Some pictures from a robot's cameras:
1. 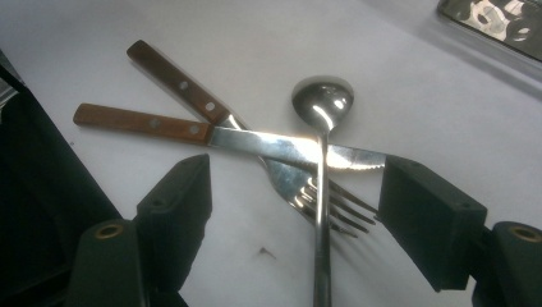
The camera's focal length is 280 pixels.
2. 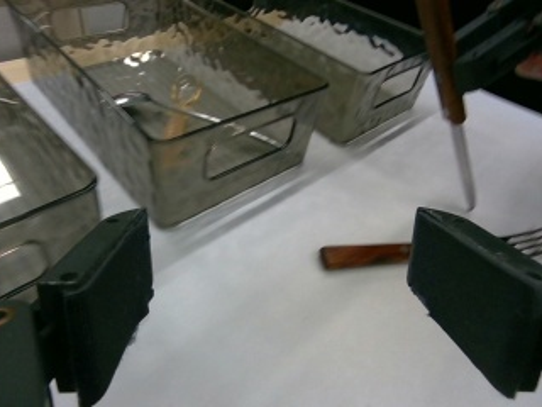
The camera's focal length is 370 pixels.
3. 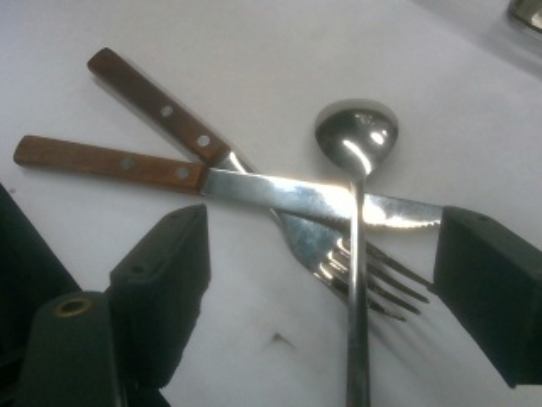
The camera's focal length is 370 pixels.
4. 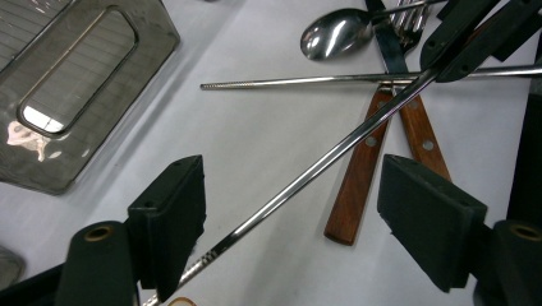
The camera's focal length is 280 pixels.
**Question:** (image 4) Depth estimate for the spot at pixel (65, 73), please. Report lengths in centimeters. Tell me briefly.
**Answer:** Its depth is about 15.2 cm.

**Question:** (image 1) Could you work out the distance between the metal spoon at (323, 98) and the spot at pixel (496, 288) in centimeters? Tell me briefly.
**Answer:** Roughly 12.7 cm in a straight line.

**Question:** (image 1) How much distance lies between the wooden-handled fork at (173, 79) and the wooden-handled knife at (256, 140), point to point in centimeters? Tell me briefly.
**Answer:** Close to 7.4 cm.

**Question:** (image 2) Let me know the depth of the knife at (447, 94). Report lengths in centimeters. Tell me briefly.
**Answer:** 23.2 cm.

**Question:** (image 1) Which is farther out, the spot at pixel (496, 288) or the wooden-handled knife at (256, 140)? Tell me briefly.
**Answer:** The wooden-handled knife at (256, 140).

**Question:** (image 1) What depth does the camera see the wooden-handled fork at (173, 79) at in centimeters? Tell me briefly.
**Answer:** Depth: 18.6 cm.

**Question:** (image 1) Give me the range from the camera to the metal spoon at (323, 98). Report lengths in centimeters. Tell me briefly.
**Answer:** The metal spoon at (323, 98) sits about 16.6 cm away.

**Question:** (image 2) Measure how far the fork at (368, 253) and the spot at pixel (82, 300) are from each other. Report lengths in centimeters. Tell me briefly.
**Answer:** About 22.1 cm apart.

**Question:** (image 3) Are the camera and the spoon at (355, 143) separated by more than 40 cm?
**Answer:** no

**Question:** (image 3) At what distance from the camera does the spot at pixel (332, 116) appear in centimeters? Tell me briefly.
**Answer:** It's 16.9 cm away.

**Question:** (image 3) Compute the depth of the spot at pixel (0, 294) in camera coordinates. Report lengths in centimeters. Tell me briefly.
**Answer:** It's 21.5 cm away.

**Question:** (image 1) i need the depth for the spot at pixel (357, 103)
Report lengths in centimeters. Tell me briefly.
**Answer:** It's about 17.3 cm away.

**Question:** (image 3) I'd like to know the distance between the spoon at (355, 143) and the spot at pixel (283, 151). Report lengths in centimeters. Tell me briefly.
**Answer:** I'd say 3.4 cm.

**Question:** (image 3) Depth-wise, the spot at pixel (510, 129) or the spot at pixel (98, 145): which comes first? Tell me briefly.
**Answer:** Looks like the spot at pixel (510, 129).

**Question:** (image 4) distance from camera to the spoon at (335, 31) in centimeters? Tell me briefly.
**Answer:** Around 20.2 cm.

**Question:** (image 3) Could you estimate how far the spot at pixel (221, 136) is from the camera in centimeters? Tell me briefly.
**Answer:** The camera is 18.2 cm from the spot at pixel (221, 136).

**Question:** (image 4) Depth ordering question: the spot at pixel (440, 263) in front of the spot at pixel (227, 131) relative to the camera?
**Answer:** yes

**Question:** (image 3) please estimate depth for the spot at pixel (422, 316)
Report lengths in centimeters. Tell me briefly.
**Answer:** Looks like 13.8 cm.

